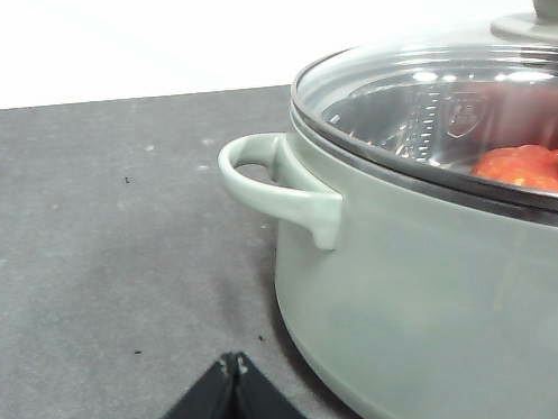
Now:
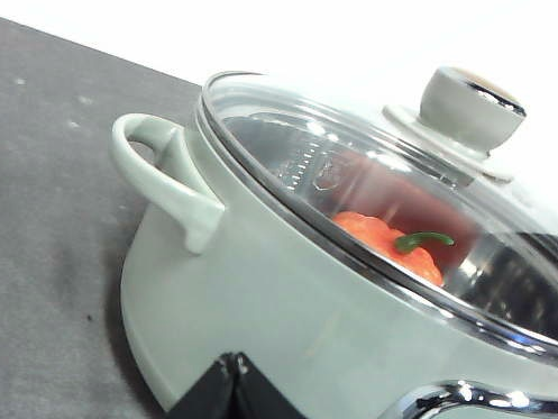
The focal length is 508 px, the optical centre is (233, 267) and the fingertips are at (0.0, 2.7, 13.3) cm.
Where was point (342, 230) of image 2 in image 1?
[481, 179]
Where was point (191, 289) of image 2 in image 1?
[337, 285]
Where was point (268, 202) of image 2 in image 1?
[387, 177]
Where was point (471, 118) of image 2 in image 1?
out of view
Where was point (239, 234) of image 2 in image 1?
[366, 218]
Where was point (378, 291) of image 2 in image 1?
[552, 230]
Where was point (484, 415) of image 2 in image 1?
out of view
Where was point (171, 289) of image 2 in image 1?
[319, 291]
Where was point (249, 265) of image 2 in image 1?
[387, 246]
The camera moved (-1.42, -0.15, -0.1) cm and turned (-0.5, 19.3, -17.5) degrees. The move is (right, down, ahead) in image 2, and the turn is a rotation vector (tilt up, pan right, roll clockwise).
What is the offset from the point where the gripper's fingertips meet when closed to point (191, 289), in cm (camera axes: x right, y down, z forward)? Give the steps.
Match in image 1: (337, 285)
Lens distortion: small
With the camera's turn undone = (337, 285) rotated by (0.5, -19.3, 17.5) degrees = (157, 285)
Shift in x = 157 − 191 = -34 px
Pixels from centre = 157 − 233 = -76 px
Depth = (focal length × move right − pixels from centre × move ahead) ÷ shift = (508 × (-1.42) − (-76) × (-0.1)) ÷ (-34) = (-721.36 − 7.6) ÷ (-34) = -728.96 ÷ (-34) = 21.4 cm
Right of the camera = (x − centre x) × depth ÷ focal length = (191 − 233) × 21.4 ÷ 508 = -1.8 cm
Down from the camera = (y − centre y) × depth ÷ focal length = (289 − 267) × 21.4 ÷ 508 = 0.9 cm
From the fingertips = (right, down, depth) − fingertips = (-1.8, 0.9, 21.4) − (0.0, 2.7, 13.3) = (-1.8, -1.8, 8.1) cm
Between the fingers? no
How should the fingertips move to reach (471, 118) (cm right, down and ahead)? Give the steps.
Match in image 1: out of view, so can't triangulate
Estimated depth ≈ 22.7 cm
Right of the camera = (x − centre x) × depth ÷ focal length = (471 − 233) × 22.7 ÷ 508 = 10.6 cm
Down from the camera = (y − centre y) × depth ÷ focal length = (118 − 267) × 22.7 ÷ 508 = -6.7 cm
From the fingertips = (right, down, depth) − fingertips = (10.6, -6.7, 22.7) − (0.0, 2.7, 13.3) = (10.6, -9.4, 9.4) cm
Between the fingers? no
